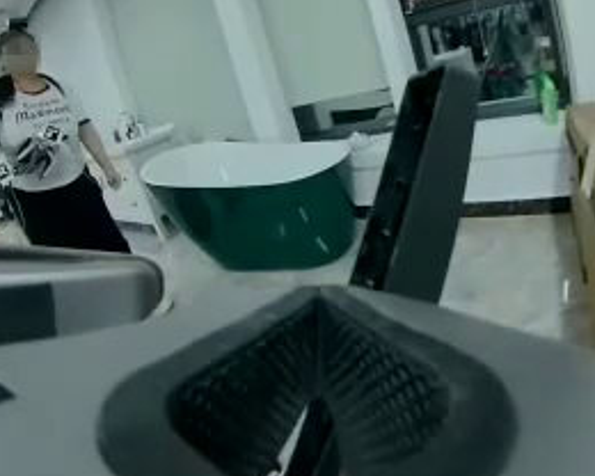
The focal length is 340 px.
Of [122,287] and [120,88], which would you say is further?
[120,88]

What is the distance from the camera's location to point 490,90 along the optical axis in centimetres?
153.8

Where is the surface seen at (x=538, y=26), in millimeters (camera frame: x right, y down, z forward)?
(1187, -935, 1210)

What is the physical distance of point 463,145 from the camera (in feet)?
0.396

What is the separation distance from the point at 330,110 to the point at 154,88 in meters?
1.612

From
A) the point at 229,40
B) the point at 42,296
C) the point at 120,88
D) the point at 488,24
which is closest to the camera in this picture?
the point at 42,296

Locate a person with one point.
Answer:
[44, 149]

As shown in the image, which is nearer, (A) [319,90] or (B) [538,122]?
(B) [538,122]

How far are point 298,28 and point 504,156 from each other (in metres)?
1.376

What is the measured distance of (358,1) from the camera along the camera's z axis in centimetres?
149.5

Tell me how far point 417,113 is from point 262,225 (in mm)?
1554

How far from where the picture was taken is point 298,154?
189.8cm

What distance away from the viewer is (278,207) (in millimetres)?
1609

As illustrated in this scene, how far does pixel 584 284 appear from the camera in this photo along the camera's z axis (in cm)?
108.6

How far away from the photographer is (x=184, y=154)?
2216 millimetres

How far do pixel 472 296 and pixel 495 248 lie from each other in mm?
315

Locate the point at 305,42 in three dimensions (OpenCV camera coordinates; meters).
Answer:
(0.036, -1.144, 1.812)

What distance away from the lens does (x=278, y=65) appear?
2015mm
